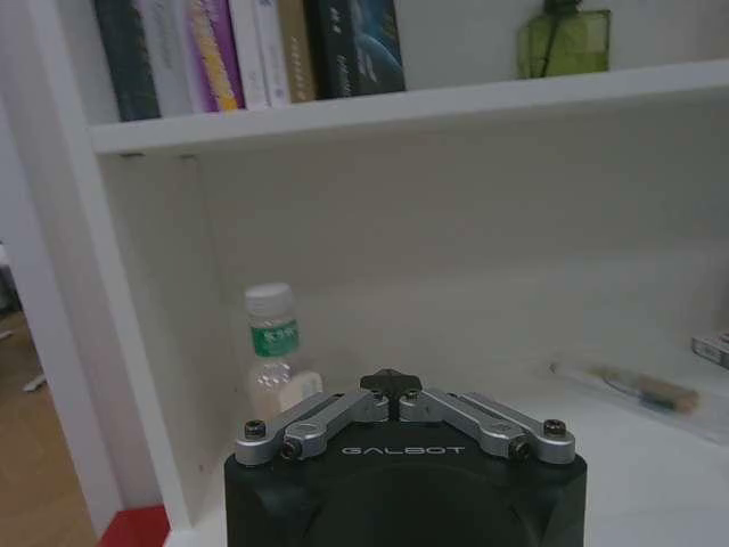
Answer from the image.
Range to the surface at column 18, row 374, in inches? 104
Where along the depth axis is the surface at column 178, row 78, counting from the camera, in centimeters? 36
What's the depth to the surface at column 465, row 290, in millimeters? 579
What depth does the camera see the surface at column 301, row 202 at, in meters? 0.54
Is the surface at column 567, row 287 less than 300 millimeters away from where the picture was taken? No
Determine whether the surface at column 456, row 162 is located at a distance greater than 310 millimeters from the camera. Yes
